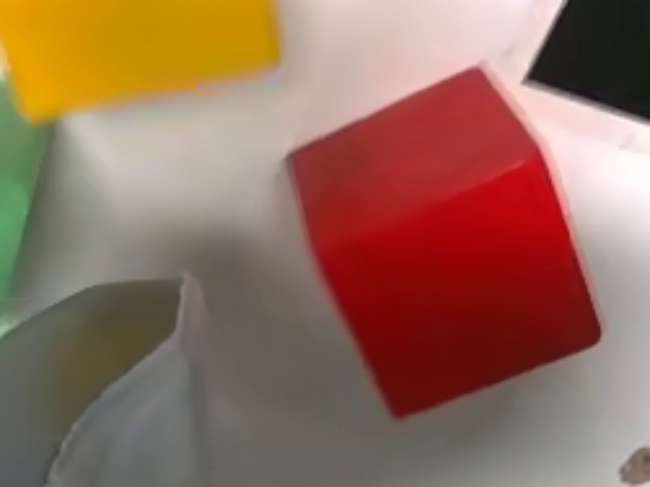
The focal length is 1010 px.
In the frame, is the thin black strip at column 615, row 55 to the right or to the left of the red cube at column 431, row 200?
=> right
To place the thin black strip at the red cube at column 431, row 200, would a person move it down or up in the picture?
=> down
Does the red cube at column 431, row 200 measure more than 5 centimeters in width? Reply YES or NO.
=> NO
